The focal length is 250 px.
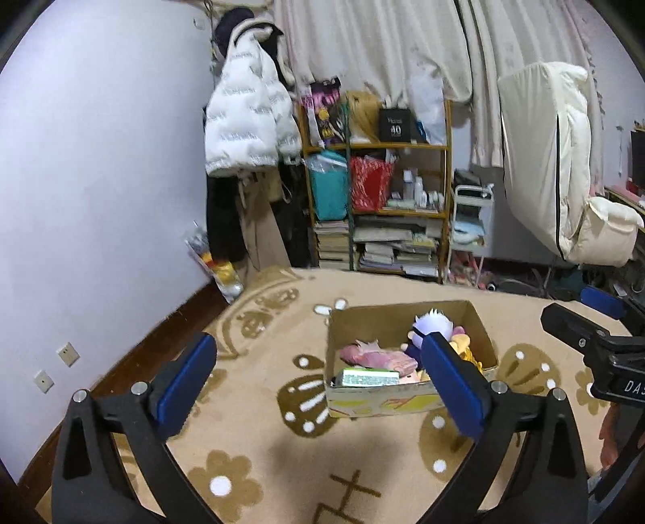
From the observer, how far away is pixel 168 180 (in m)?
1.035

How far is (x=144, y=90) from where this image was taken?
752 mm

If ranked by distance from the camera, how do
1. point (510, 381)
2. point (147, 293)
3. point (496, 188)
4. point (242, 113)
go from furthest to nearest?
1. point (496, 188)
2. point (147, 293)
3. point (242, 113)
4. point (510, 381)

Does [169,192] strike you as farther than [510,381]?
Yes

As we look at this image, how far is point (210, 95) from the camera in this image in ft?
3.692

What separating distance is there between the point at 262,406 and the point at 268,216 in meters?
0.997

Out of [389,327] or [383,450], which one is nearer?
[383,450]

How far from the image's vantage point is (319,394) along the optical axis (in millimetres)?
367

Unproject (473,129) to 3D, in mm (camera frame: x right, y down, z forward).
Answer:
(808, -694, 977)

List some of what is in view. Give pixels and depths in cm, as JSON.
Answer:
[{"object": "green packet", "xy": [369, 378], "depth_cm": 27.9}, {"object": "white-haired plush doll", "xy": [433, 325], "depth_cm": 35.7}, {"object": "cardboard box", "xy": [375, 399], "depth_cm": 28.5}]

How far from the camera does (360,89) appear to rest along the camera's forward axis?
3.444 ft

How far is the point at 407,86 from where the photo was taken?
2.876 ft

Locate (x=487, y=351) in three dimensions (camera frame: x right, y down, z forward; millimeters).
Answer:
(249, 130, 286)

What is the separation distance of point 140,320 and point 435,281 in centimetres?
152.7

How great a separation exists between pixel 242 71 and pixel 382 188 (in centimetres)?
82.6

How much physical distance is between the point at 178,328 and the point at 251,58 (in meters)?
1.385

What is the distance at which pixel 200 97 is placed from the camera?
1071 millimetres

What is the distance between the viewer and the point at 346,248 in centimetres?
123.8
